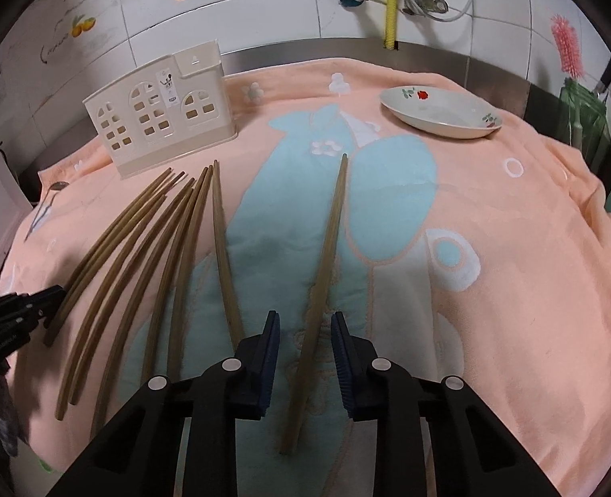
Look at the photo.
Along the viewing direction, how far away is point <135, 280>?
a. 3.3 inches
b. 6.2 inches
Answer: b.
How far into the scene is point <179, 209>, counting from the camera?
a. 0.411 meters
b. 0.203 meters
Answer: b.
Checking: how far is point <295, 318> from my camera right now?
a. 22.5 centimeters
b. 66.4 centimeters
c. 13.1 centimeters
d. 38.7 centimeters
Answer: c.
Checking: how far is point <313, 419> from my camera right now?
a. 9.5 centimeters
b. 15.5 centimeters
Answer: a.
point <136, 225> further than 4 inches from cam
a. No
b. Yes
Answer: b.
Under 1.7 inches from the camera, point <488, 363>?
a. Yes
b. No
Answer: b.
